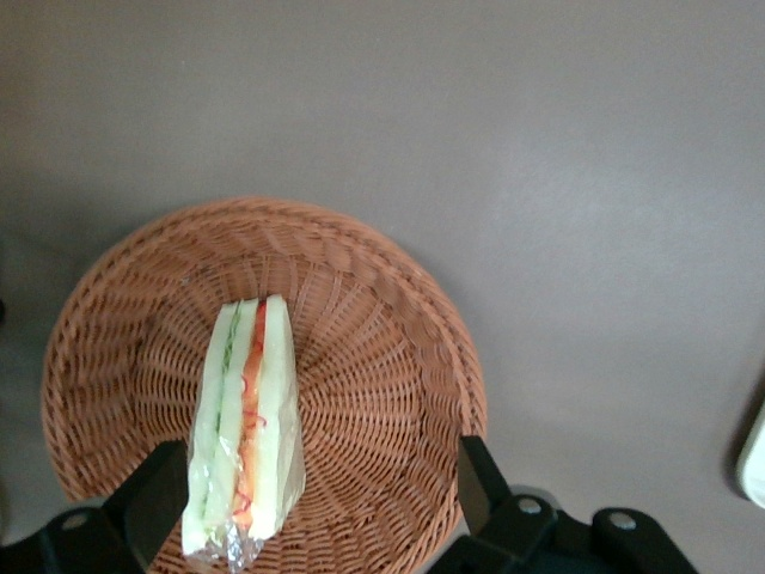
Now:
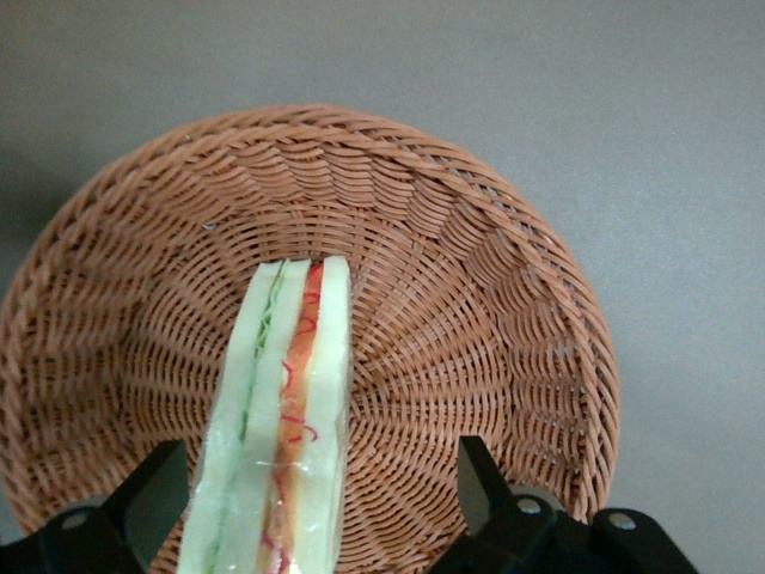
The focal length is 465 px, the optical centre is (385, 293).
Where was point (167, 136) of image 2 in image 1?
[145, 227]
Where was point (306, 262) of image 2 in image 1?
[255, 301]
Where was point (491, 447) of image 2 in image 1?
[412, 422]
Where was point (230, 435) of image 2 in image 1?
[209, 428]
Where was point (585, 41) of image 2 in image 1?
[446, 116]
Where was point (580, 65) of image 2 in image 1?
[445, 133]
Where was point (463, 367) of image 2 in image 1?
[381, 365]
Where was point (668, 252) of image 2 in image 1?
[529, 264]
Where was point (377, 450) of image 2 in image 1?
[325, 431]
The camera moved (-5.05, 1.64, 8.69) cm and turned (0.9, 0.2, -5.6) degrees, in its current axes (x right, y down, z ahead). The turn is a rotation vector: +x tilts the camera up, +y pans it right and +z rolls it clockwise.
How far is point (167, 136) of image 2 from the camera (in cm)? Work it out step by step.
Same point in image 1: (145, 227)
Lens distortion: small
Without the rotation = (145, 227) rotated by (-0.9, -0.2, 5.6) degrees = (151, 211)
Parallax in y = 211 - 136 = 75 px
Pixels from centre = 211 - 293 = -82 px
Depth = (focal length * move down - pixels from centre * move ahead) / parallax = (465 * 1.64 - (-82) * 8.69) / 75 = (762.6 - (-712.58)) / 75 = 1475.18 / 75 = 19.7 cm
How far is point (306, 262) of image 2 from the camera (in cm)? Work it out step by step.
Same point in image 1: (255, 301)
Lens distortion: small
Without the rotation = (255, 301) rotated by (-0.9, -0.2, 5.6) degrees = (253, 295)
Parallax in x = 253 - 306 = -53 px
Pixels from centre = 253 - 385 = -132 px
Depth = (focal length * move right - pixels from centre * move ahead) / parallax = (465 * (-5.05) - (-132) * 8.69) / (-53) = (-2348.25 - (-1147.08)) / (-53) = -1201.17 / (-53) = 22.7 cm
